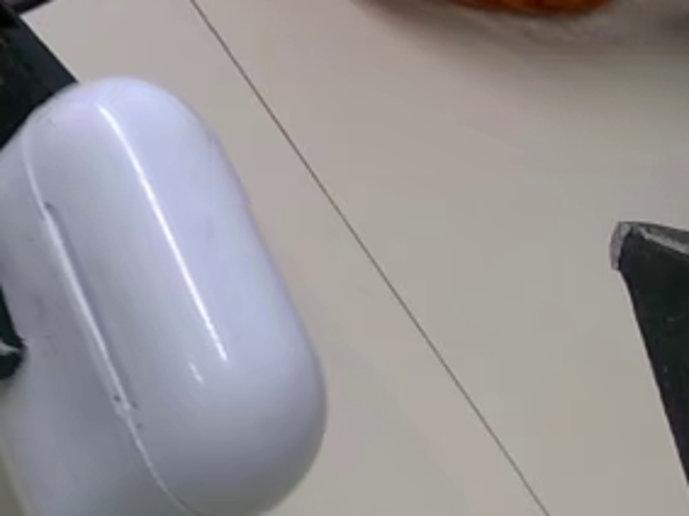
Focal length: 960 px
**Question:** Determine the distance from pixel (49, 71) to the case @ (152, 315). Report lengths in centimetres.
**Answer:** 6.5 centimetres

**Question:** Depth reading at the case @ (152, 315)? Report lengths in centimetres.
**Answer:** 10.3 centimetres

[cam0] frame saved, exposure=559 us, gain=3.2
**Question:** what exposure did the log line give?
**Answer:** 559 us

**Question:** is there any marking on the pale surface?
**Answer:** yes, a thin dark line runs diagonally across it.

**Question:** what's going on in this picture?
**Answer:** a shiny white rounded case is close to the camera on the left, over a pale surface, with dark gripper parts at the edges and something orange-brown at the top.

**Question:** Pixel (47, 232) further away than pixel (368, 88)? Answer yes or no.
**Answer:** No

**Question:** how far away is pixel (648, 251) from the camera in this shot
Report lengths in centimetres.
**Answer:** 10.3 centimetres

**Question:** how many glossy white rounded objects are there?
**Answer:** there's just one.

